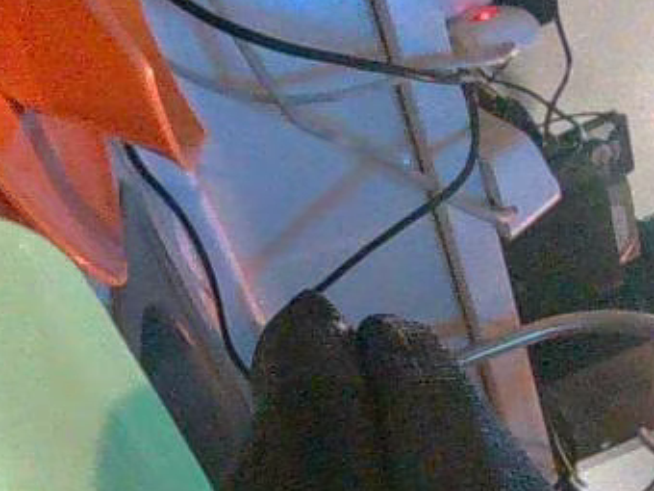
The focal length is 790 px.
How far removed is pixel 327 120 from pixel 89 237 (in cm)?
27.8

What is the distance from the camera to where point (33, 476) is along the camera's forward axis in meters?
0.198

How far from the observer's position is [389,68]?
502 millimetres

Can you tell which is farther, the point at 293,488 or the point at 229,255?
the point at 229,255

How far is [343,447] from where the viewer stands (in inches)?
2.61

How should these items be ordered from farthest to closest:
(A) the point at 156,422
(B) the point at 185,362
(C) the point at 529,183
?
(C) the point at 529,183 > (B) the point at 185,362 > (A) the point at 156,422

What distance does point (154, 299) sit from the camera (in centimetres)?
44.0

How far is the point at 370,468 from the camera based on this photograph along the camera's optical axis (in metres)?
0.066

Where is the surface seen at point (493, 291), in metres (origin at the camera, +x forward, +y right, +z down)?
(0.637, 0.134, 0.038)

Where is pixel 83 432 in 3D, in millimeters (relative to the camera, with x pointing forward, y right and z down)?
(242, -78, 60)

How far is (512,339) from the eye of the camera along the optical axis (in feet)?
2.036

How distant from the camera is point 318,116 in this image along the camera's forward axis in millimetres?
563

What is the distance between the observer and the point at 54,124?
33.7 cm

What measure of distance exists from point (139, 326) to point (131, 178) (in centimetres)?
13.3

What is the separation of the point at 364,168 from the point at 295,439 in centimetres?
52.9

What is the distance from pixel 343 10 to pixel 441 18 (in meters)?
0.065

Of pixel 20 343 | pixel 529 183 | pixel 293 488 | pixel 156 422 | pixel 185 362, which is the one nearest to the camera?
pixel 293 488

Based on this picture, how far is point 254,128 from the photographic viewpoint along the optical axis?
1.823 feet

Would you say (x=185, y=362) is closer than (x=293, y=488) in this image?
No

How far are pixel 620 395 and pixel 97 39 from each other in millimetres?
650

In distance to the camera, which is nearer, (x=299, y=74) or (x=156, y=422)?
(x=156, y=422)

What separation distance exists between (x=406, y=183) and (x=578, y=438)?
329 mm

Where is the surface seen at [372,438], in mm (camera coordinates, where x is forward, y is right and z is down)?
(70, 4, 18)
